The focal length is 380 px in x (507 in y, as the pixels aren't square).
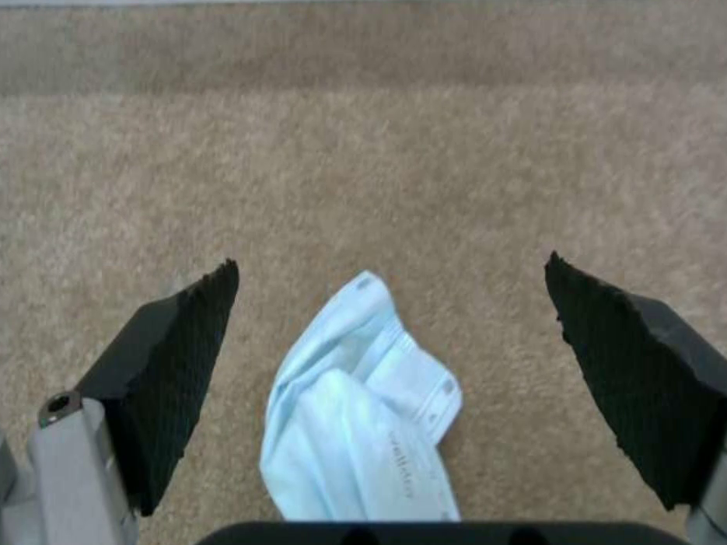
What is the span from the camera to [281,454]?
0.559 feet

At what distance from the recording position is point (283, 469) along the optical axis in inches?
6.60

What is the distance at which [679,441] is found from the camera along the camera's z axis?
0.076 meters

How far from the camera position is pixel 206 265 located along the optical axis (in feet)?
0.830

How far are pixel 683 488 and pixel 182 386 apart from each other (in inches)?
4.31

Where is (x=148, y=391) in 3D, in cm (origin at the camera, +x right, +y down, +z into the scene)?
(-4.4, 1.8, 7.7)

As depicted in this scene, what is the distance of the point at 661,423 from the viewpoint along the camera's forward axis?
0.080 meters

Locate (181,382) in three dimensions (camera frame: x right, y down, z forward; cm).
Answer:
(-4.4, 2.0, 9.0)

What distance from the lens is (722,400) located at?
0.069m

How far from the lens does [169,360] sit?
86 millimetres

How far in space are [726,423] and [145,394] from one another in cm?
11.1

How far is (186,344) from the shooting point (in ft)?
0.307

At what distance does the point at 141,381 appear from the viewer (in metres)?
0.076

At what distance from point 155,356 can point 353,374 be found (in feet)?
0.431

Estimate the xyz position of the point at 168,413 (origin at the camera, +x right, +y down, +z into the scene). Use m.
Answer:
(-0.044, 0.024, 0.084)
